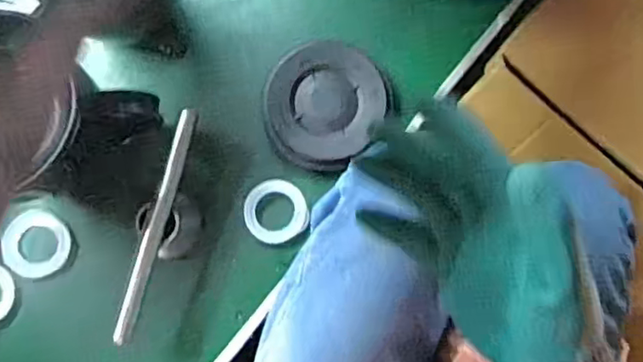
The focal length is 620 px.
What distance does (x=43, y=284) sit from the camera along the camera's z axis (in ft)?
1.873

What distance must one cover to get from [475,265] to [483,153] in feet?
0.206

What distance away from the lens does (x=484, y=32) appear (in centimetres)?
62.5

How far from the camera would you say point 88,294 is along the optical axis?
0.586m

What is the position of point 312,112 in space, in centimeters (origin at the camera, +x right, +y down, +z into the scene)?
(-0.8, -6.4, 58.0)

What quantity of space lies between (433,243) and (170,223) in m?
0.256

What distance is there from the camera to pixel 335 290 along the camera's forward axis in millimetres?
483

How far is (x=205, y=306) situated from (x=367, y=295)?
18.6 centimetres

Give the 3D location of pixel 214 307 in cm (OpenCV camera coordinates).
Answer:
(-10.1, 12.0, 58.4)

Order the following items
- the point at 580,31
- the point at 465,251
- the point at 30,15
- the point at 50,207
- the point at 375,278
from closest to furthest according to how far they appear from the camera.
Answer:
the point at 30,15 < the point at 465,251 < the point at 375,278 < the point at 50,207 < the point at 580,31

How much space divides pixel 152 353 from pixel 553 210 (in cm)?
44.7

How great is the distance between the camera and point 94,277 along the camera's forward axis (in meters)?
0.586

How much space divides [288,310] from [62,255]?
22.9cm

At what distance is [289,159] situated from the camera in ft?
1.896

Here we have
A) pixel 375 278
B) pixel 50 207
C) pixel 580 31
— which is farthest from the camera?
pixel 580 31

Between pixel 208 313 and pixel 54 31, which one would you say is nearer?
pixel 54 31

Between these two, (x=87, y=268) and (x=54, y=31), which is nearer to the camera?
(x=54, y=31)

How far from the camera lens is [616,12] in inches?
24.56

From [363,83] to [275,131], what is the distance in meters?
0.094

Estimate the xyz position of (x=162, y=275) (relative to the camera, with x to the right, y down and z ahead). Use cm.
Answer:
(-15.0, 8.9, 58.1)

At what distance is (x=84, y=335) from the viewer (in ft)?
1.934

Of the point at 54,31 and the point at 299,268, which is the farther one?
the point at 299,268

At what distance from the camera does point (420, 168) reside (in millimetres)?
350
